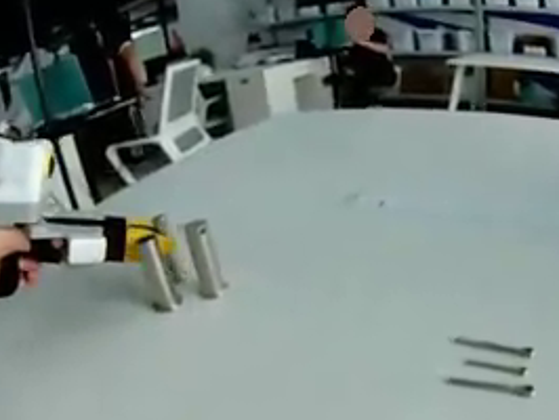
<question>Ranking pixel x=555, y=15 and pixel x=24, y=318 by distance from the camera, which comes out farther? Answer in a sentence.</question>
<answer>Comparing pixel x=24, y=318 and pixel x=555, y=15, the more distant object is pixel x=555, y=15.</answer>
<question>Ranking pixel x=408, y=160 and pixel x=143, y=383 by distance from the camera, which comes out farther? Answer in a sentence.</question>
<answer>Comparing pixel x=143, y=383 and pixel x=408, y=160, the more distant object is pixel x=408, y=160.</answer>
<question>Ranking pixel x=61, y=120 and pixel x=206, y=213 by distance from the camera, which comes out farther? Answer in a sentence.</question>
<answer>Comparing pixel x=206, y=213 and pixel x=61, y=120, the more distant object is pixel x=61, y=120.</answer>
